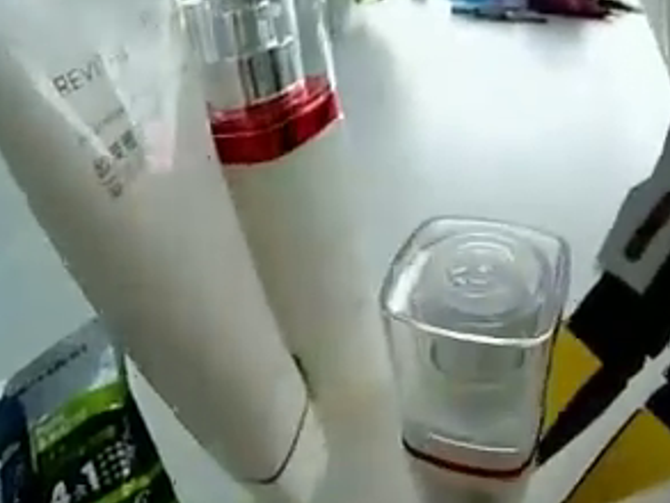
- greater camera distance (the round white table at (492, 110), the spot at pixel (122, 494)): The round white table at (492, 110).
- greater camera distance (the tall white tube at (147, 200), the green sachet at (78, 476)): The green sachet.
- greater camera distance (the spot at pixel (110, 394), the spot at pixel (380, 446)): The spot at pixel (110, 394).
- greater camera distance (the spot at pixel (472, 181), the spot at pixel (552, 488)): The spot at pixel (472, 181).
- greater camera distance (the spot at pixel (504, 138), the spot at pixel (282, 268)): The spot at pixel (504, 138).
- real distance the tall white tube at (147, 200) to the green sachet at (78, 476): 17.7 centimetres.
- straight-line distance the spot at pixel (504, 138) to the round white table at (492, 110): 6.8 centimetres.
